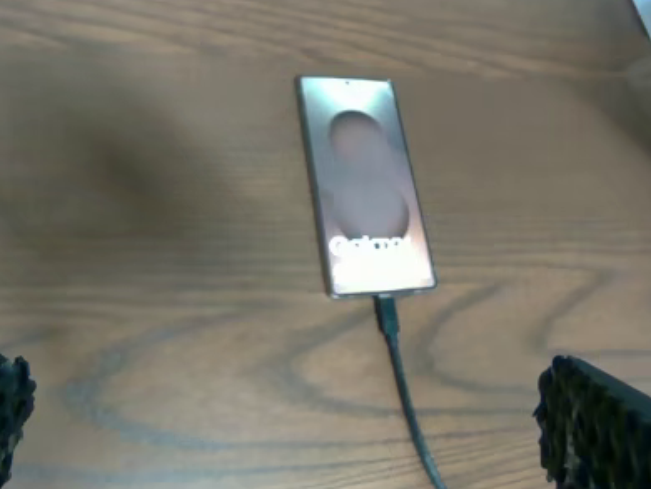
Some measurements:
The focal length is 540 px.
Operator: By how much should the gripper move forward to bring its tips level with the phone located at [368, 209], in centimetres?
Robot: 25.7
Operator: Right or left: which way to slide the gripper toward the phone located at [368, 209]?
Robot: right
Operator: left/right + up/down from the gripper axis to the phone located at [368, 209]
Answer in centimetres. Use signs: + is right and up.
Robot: 5.6, -9.8
